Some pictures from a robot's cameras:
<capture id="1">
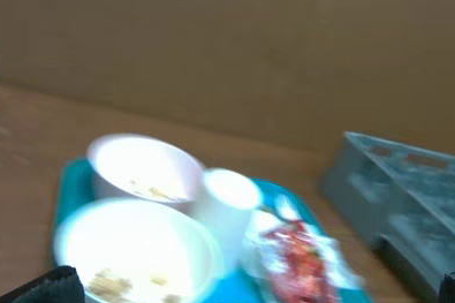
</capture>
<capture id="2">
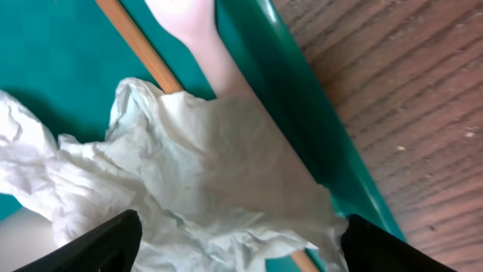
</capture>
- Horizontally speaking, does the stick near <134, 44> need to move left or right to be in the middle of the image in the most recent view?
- Right.
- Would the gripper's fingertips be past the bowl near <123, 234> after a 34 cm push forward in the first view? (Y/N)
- Y.
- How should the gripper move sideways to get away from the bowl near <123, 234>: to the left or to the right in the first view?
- Right.
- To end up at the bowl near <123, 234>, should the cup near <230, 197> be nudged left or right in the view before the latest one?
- Left.
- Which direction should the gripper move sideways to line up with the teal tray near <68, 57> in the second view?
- Left.
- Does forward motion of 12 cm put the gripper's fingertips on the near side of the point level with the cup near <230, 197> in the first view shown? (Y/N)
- Y.
